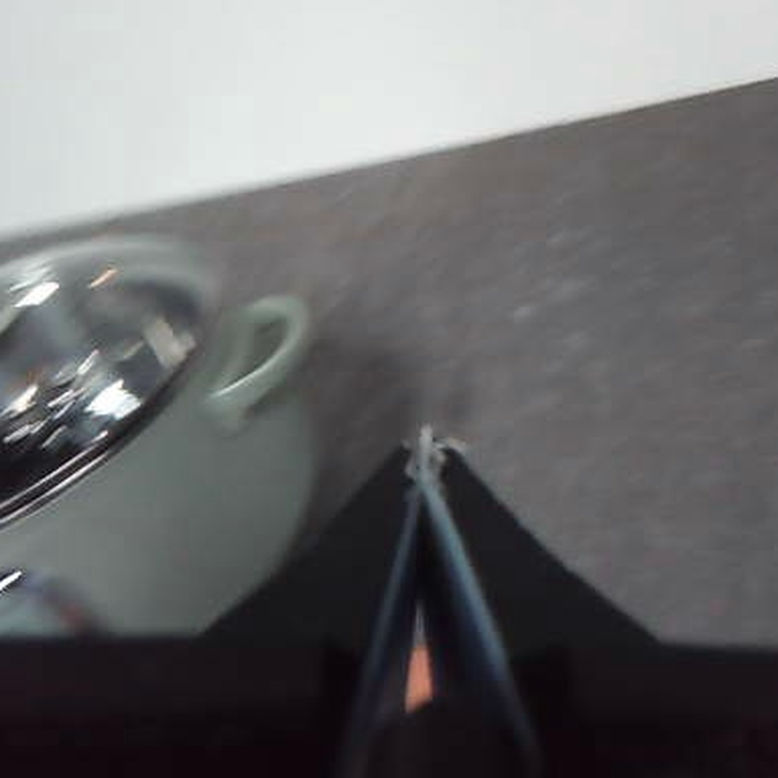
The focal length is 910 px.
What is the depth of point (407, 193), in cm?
77.1
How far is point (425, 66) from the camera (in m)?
0.781
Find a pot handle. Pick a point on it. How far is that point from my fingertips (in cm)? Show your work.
Where the fingertips would meet: pixel (432, 464), depth ~ 13.4 cm
Pot handle: pixel (242, 386), depth ~ 39.6 cm
Ahead = object depth - fingertip depth = 39.6 - 13.4 = 26.2 cm
Right of the fingertips ~ -8.2 cm
Down from the fingertips ~ 1.7 cm
Distance = sqrt(ahead**2 + right**2 + down**2) = sqrt(26.2**2 + (-8.2)**2 + 1.7**2) = 27.5 cm
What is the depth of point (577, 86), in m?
0.766
